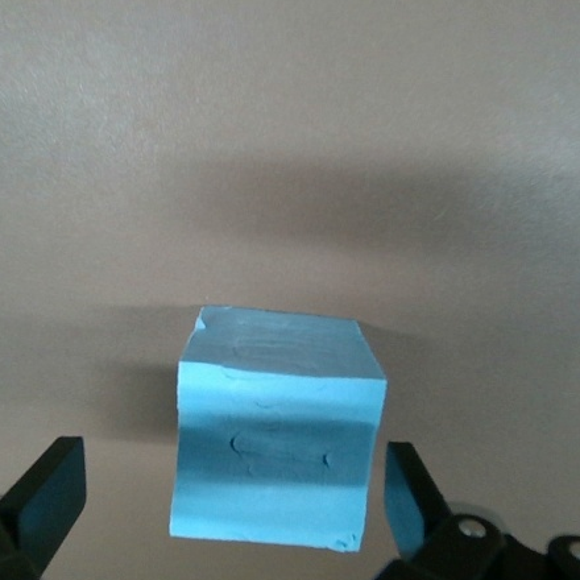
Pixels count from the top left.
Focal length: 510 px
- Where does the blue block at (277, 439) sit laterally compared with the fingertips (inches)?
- Something like 0.5 in right.
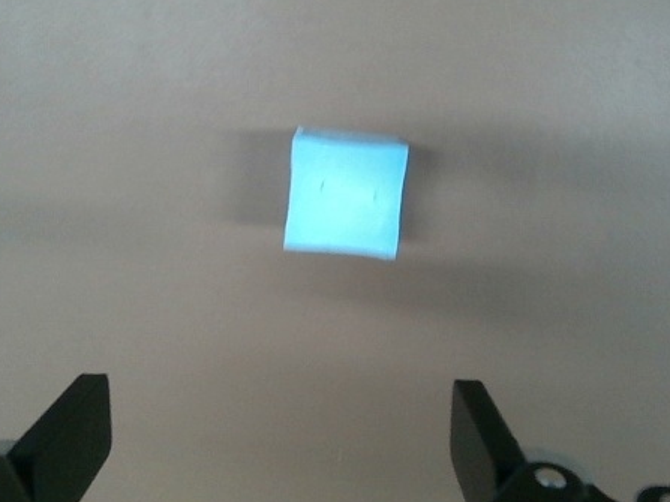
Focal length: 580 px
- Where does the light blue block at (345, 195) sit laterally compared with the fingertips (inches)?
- Something like 1.0 in right.
